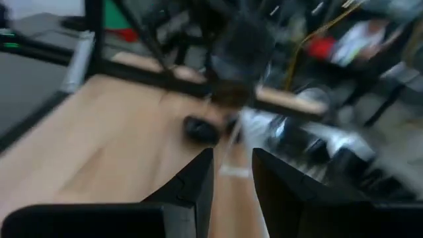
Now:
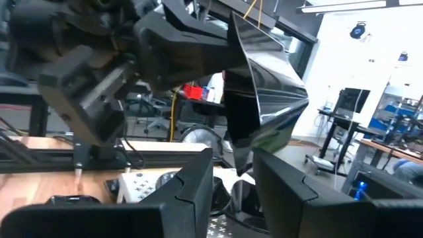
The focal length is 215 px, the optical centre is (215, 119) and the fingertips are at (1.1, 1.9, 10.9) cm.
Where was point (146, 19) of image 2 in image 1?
out of view
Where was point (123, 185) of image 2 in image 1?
[240, 121]
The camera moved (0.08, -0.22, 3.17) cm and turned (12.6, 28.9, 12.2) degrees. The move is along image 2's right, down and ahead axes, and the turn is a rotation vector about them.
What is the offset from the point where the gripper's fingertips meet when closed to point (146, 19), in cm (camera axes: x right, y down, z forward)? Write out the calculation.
In image 1: out of view, so can't triangulate
Estimated depth ~ 14.4 cm
Right of the camera = (x - centre x) * depth / focal length = (146 - 215) * 14.4 / 215 = -4.6 cm
Down from the camera = (y - centre y) * depth / focal length = (19 - 119) * 14.4 / 215 = -6.7 cm
From the fingertips = (right, down, depth) - fingertips = (-4.6, -6.7, 14.4) - (1.1, 1.9, 10.9) = (-5.7, -8.6, 3.5) cm
Between the fingers? no
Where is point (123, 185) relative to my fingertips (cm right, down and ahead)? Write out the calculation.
In image 1: (240, 121)
Lens distortion: small
Corrected for the turn = (240, 121) rotated by (-12.6, -28.9, -12.2) degrees = (132, 178)
Parallax in x = 132 - 123 = 9 px, too small to triangulate
Estimated depth ~ 27.9 cm
Right of the camera = (x - centre x) * depth / focal length = (123 - 215) * 27.9 / 215 = -11.9 cm
Down from the camera = (y - centre y) * depth / focal length = (185 - 119) * 27.9 / 215 = 8.6 cm
From the fingertips = (right, down, depth) - fingertips = (-11.9, 8.6, 27.9) - (1.1, 1.9, 10.9) = (-13.0, 6.7, 17.0) cm
Between the fingers? no
